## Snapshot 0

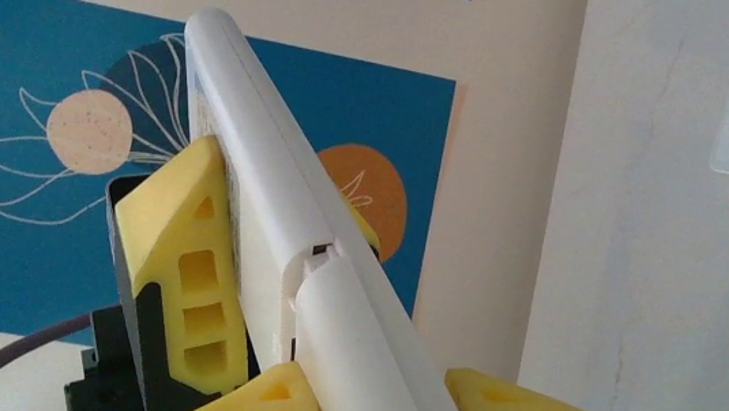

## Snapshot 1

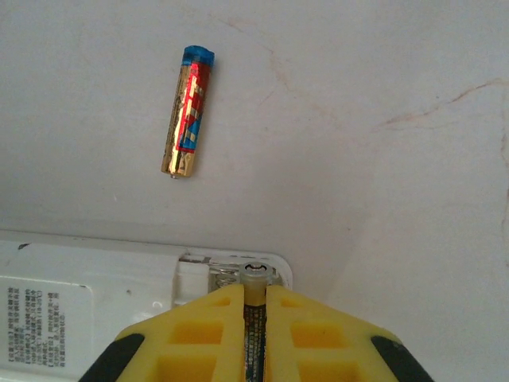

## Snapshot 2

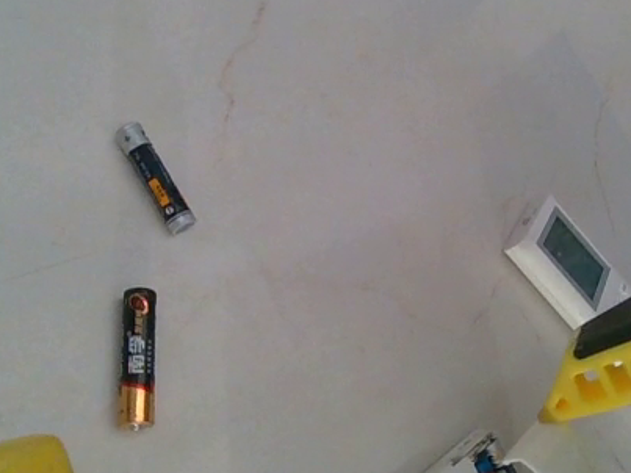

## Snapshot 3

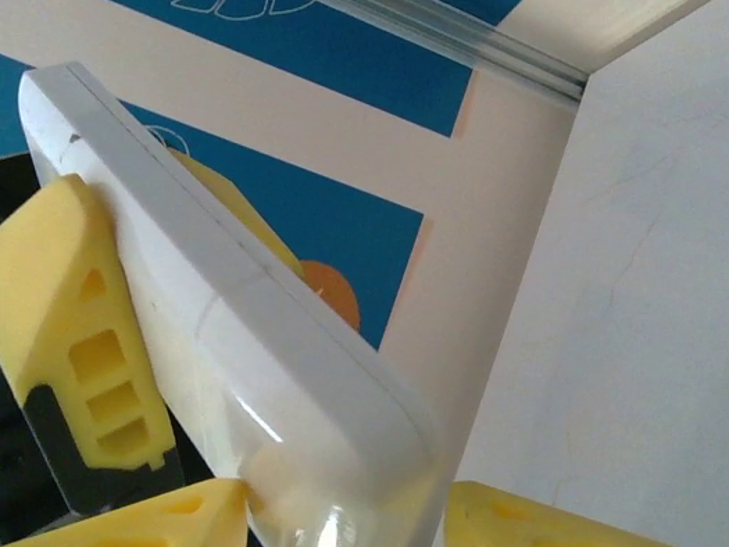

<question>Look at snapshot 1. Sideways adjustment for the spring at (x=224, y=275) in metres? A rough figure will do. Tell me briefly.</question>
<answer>About 0.01 meters to the left, I think.</answer>
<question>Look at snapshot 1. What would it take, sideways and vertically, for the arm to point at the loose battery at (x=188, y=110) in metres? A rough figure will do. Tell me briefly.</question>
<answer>Move 0.02 meters to the left and 0.05 meters up.</answer>
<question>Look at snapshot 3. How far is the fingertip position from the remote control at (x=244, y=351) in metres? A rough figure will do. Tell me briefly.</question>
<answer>0.04 meters, roughly.</answer>
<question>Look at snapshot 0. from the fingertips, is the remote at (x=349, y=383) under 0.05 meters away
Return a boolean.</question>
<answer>True</answer>
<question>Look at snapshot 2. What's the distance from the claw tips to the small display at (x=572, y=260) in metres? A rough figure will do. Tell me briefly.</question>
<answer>The fingertips are 0.26 meters from the small display at (x=572, y=260).</answer>
